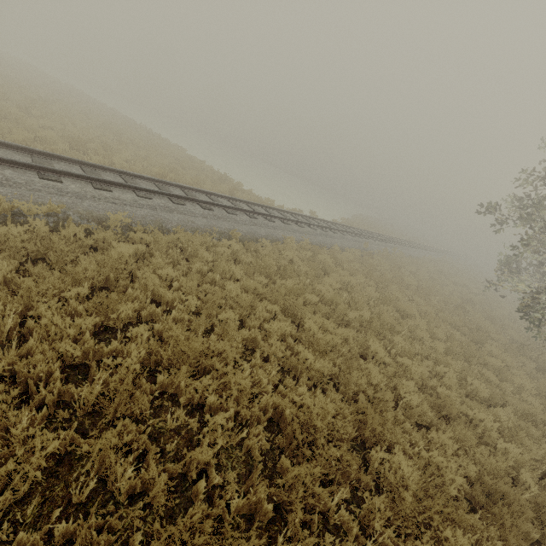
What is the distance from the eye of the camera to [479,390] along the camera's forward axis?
24.1ft

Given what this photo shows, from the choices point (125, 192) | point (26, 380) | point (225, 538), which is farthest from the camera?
point (125, 192)

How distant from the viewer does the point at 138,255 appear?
7133 mm

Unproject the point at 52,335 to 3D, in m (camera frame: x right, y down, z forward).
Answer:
(-3.14, 0.89, 3.89)

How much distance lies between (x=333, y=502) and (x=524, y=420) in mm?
7524

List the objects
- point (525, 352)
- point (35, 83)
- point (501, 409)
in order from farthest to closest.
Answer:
point (35, 83)
point (525, 352)
point (501, 409)

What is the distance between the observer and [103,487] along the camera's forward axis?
2893mm

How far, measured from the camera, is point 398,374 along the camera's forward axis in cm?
684

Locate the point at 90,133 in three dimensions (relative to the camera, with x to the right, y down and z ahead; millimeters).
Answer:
(-9730, -7417, 14516)

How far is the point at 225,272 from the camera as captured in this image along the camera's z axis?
795cm

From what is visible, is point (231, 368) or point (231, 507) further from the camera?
point (231, 368)

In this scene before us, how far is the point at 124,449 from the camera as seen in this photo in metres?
3.04

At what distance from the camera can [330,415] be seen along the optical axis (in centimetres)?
423

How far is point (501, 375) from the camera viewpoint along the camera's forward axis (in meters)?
9.12

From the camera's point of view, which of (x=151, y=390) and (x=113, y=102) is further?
(x=113, y=102)

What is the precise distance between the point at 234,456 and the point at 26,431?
235 cm

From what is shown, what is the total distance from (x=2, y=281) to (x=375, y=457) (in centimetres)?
652

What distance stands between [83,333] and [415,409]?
6294mm

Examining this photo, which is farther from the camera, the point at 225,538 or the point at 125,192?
the point at 125,192

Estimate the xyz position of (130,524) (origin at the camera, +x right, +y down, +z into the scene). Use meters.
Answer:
(-1.42, 2.52, 2.74)

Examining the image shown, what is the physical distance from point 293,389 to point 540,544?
4.65 meters
